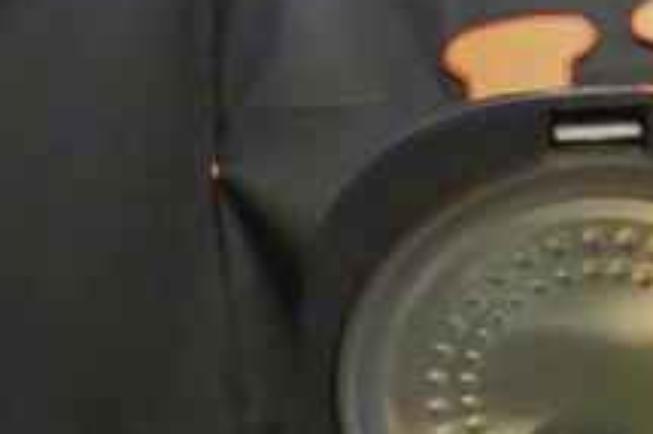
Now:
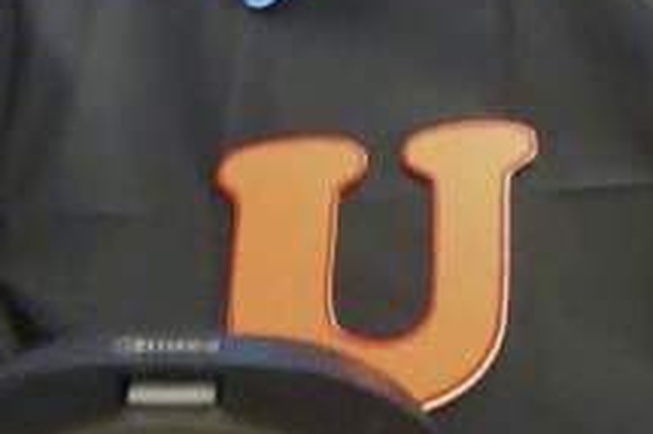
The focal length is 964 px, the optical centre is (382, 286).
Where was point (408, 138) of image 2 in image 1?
[634, 9]
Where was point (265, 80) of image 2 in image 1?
out of view
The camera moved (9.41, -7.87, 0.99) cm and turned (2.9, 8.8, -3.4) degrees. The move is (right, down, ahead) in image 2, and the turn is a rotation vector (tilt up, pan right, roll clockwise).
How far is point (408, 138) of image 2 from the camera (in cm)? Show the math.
Match in image 1: (634, 9)
Lens distortion: too large to triangulate
Estimated depth ~ 87.8 cm
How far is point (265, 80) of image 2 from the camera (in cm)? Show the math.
Match in image 1: out of view, so can't triangulate
Estimated depth ~ 94.8 cm
